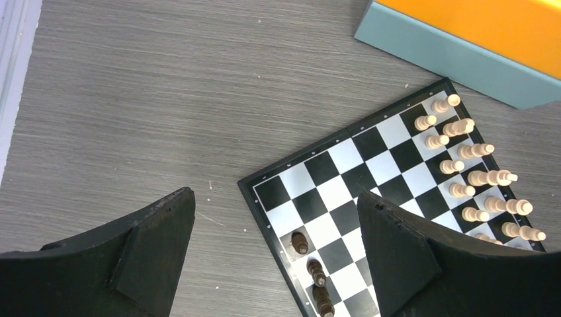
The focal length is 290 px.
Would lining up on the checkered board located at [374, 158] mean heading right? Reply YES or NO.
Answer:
YES
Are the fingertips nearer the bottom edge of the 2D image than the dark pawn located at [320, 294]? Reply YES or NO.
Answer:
NO.
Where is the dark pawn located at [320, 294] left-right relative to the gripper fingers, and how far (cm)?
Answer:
Roughly 4.5cm to the right for the dark pawn located at [320, 294].
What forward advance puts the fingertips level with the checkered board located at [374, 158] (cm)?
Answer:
It's 13.3cm.
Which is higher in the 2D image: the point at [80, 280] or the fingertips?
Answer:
In the 2D image, the fingertips appear higher than the point at [80, 280].
